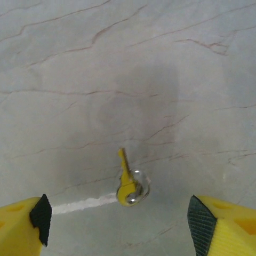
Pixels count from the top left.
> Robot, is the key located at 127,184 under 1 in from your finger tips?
yes
